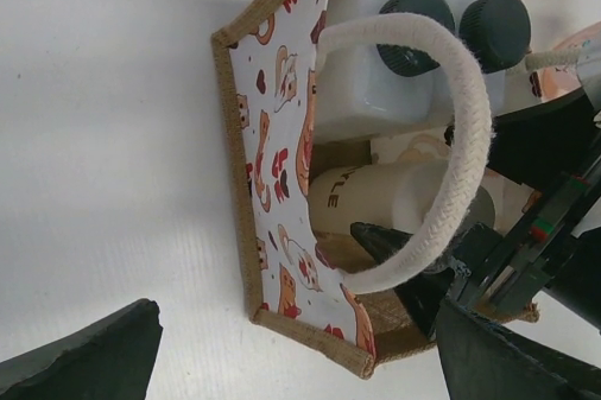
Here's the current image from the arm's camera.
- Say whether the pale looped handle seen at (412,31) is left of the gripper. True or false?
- False.
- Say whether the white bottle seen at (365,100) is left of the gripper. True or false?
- False.
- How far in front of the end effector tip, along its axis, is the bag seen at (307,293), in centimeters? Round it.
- Around 7 centimeters.
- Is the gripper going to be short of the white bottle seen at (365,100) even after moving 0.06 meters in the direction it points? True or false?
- True.
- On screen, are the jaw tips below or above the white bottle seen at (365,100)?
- Below.
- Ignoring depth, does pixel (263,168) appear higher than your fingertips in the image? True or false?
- True.
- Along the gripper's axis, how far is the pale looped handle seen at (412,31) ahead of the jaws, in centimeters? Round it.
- Around 7 centimeters.
